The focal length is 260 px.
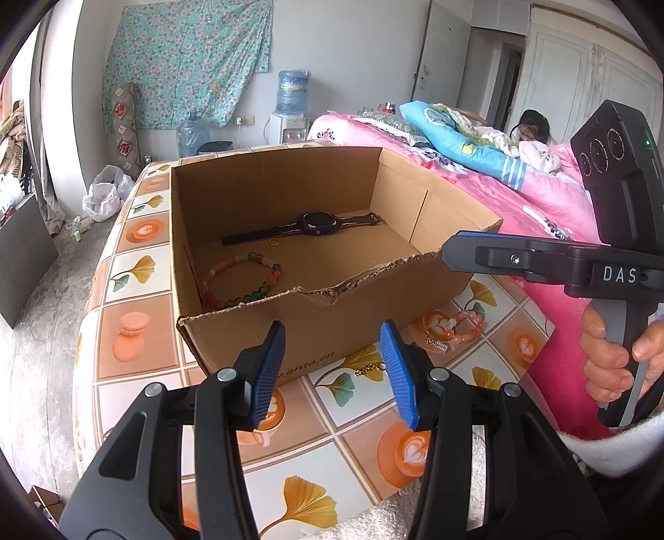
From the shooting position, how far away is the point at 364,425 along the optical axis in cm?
17.4

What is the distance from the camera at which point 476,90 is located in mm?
2453

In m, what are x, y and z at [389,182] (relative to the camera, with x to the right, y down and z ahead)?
(0.086, -0.127, 0.374)

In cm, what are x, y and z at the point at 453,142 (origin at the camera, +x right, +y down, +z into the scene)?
(40.2, -40.9, 71.8)

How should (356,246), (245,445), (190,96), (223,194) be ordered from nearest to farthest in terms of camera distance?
(245,445) → (223,194) → (356,246) → (190,96)

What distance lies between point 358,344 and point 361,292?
0.269 ft

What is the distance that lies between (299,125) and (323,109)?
1.256 feet

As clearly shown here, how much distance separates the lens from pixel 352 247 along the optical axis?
13.54 inches

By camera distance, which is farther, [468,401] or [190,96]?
[190,96]

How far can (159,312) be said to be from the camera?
21.9 centimetres

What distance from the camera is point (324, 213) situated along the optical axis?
1.227 feet

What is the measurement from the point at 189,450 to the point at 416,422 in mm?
176

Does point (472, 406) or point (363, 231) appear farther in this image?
point (363, 231)

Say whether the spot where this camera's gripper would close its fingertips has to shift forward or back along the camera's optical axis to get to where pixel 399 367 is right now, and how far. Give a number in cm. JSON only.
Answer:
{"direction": "back", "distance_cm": 4.4}

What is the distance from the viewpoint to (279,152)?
0.29m

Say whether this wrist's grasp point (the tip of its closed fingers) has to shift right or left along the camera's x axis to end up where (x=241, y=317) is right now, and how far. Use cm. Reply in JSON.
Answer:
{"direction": "left", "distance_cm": 4.3}

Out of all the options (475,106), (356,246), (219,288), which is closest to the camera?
(219,288)

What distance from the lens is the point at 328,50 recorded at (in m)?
1.63

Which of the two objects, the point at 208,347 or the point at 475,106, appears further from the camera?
the point at 475,106

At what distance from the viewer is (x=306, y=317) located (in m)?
0.14

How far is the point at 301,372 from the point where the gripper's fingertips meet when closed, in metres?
0.09

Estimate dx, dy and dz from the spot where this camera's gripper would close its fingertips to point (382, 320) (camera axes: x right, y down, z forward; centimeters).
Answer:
(4.0, 1.2, 7.4)

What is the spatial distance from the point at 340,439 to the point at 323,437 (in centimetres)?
1.3

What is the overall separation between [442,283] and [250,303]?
0.607 feet

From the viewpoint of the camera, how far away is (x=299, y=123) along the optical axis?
1.83m

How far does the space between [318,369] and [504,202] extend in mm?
597

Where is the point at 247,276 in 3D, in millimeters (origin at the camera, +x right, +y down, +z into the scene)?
(-97, 13, 276)
